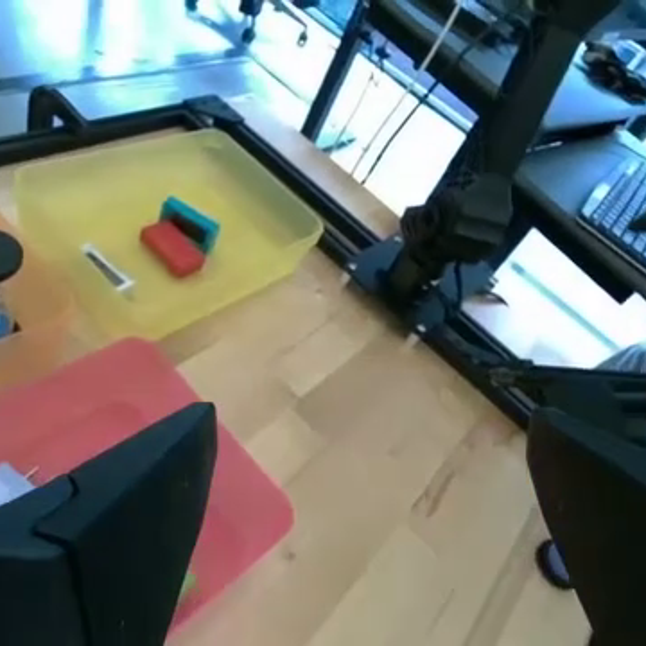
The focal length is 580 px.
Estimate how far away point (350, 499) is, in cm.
50.2
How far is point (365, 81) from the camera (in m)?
2.602
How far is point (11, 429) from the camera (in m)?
0.408
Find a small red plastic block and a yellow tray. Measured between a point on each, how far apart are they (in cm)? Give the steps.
Small red plastic block: pixel (169, 243), depth ≈ 59.0 cm
Yellow tray: pixel (92, 194), depth ≈ 59.2 cm
Gap across the image ≈ 9.4 cm
Depth gap = 59.2 - 59.0 = 0.2 cm
Total distance = sqrt(gap across the image^2 + depth gap^2) = sqrt(9.4^2 + 0.2^2) = 9.4 cm
